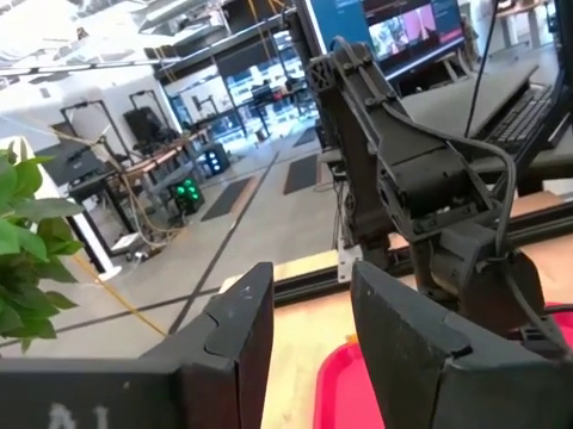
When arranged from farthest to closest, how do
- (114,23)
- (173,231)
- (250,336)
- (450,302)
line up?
(114,23) → (173,231) → (450,302) → (250,336)

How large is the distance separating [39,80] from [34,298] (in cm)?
558.4

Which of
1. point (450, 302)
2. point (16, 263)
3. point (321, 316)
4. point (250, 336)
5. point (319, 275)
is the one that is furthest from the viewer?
point (319, 275)

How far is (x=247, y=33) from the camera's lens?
560.5 cm

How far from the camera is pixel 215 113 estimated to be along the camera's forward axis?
5.871 meters

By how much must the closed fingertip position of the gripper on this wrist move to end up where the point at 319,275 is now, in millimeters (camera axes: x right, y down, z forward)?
(58, 104, 674)

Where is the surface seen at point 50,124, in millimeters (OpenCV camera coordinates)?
(-2990, -1142, 4811)

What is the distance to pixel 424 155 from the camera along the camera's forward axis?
35.1 centimetres

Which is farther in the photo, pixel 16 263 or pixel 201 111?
pixel 201 111

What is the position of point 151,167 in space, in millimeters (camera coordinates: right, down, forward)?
(-1778, -617, 5031)

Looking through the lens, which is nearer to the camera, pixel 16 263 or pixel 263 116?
pixel 16 263

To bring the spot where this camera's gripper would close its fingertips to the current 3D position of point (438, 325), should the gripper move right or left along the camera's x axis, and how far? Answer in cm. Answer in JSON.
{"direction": "right", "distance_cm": 1.9}

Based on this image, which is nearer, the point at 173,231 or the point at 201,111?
the point at 173,231

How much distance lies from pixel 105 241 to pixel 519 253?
178.97 inches

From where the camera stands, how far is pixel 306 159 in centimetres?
535.5

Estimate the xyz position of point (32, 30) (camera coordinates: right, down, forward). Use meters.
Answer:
(-3.058, -2.223, 4.566)

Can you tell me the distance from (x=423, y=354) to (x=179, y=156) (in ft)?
19.792

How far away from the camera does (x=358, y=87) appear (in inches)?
16.64

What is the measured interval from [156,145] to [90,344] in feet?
11.042

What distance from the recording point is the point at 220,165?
20.176ft

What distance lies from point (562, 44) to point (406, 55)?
0.638 m

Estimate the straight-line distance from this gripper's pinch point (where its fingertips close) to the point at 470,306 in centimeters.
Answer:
22.1

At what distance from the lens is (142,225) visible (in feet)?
15.122

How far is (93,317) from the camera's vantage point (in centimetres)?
320.5

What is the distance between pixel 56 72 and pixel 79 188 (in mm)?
1846

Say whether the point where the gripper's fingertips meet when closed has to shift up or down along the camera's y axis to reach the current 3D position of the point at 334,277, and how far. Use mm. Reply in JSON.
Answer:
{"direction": "down", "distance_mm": 103}

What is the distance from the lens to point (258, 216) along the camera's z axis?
13.259 feet
